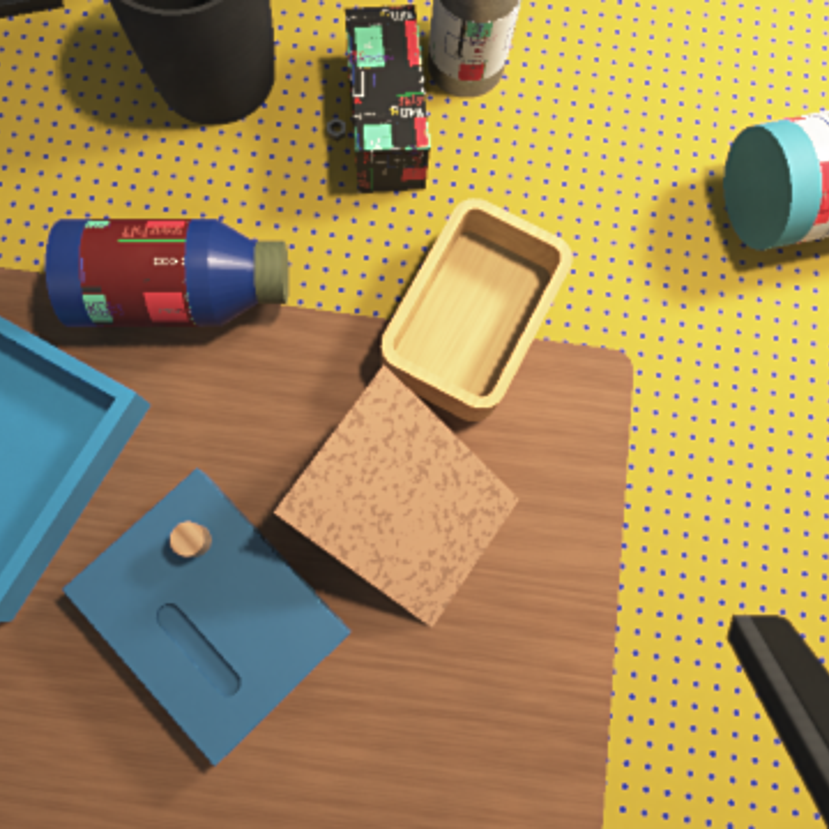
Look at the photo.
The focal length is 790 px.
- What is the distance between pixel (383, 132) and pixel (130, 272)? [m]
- About 0.138 m
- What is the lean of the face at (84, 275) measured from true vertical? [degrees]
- About 66 deg
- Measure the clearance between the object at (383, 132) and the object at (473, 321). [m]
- About 0.029 m
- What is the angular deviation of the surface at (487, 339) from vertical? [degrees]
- About 90 deg
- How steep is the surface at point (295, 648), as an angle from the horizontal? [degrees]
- About 0 deg
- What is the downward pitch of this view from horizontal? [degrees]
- About 77 deg
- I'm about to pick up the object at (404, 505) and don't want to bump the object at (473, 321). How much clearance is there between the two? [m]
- About 0.012 m
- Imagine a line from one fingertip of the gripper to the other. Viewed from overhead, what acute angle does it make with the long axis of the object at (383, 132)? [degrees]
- About 85 deg
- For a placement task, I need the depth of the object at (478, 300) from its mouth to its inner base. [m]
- About 0.026 m
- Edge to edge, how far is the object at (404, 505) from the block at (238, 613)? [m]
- About 0.013 m
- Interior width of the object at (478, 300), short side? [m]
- About 0.052 m
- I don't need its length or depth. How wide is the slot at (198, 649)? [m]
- About 0.011 m
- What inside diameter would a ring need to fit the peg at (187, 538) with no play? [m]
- About 0.015 m
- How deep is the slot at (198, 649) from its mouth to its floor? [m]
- About 0.005 m
